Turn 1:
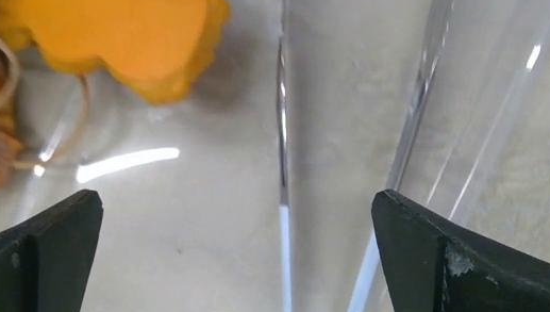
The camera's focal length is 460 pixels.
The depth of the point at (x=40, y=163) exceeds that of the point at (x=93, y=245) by 15.4cm.
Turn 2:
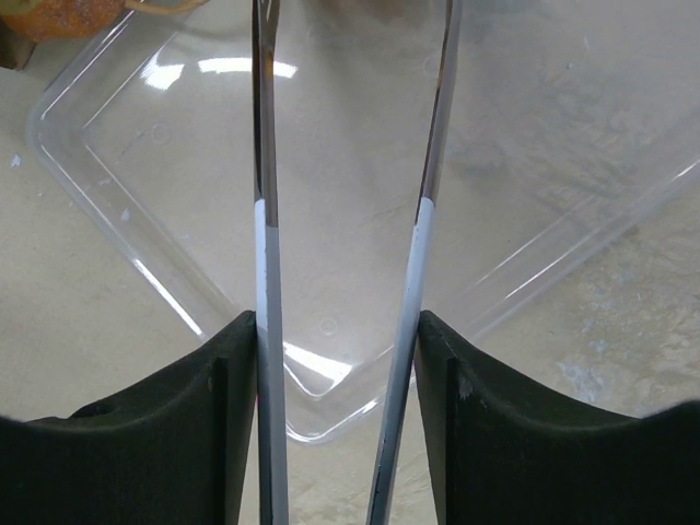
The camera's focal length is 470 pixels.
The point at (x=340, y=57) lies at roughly 24.4cm from the camera.
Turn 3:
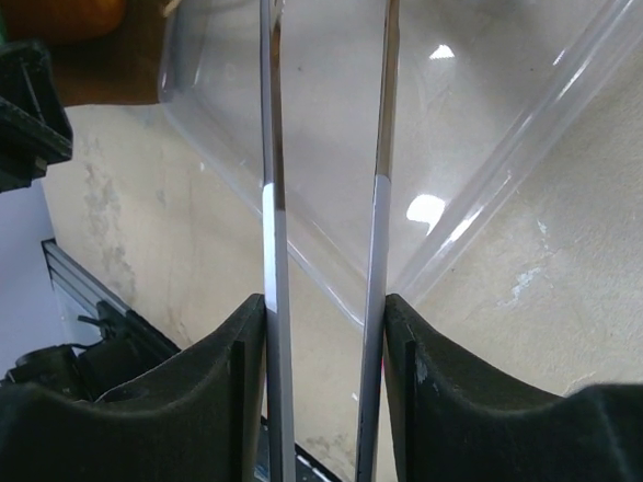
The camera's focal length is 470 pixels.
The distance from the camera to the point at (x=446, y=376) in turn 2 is 9.5cm.
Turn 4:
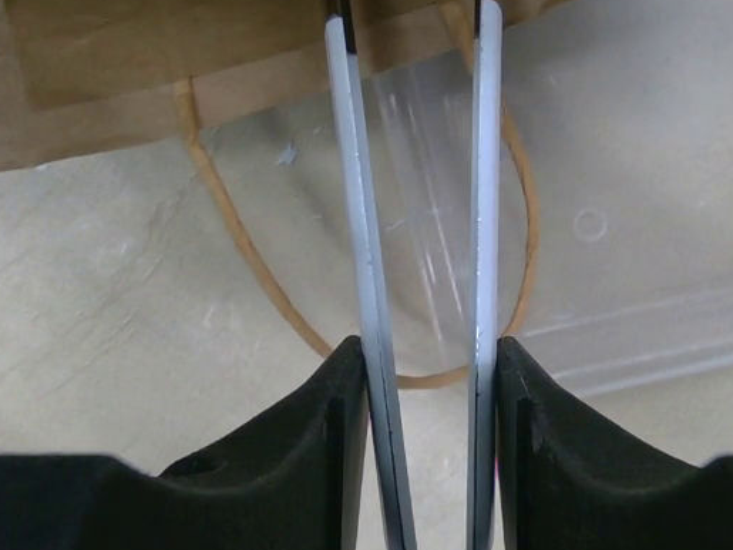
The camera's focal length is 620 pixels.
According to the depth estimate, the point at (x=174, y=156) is 21.7cm from the camera.
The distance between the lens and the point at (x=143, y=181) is 22.0cm.
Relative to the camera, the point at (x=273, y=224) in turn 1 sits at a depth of 28.3cm.
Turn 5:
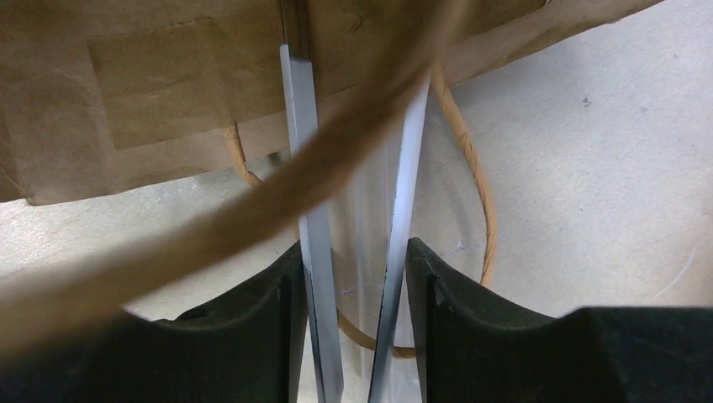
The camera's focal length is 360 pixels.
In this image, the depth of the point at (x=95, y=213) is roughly 15.8cm.
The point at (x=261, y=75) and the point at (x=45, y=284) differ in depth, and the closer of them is the point at (x=261, y=75).
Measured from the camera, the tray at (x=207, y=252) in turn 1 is 28.5cm away.
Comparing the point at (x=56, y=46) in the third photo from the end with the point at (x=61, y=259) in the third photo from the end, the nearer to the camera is the point at (x=56, y=46) in the third photo from the end.
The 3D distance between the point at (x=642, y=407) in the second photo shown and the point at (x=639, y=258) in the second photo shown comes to 8.8cm.
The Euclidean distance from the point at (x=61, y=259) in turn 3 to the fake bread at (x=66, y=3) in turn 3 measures 49.9cm.
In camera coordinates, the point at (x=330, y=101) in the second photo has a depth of 24.8cm.
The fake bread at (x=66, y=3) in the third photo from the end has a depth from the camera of 31.9cm.
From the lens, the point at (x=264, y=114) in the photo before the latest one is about 21.0cm away.
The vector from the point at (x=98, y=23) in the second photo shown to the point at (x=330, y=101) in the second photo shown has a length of 11.8cm.
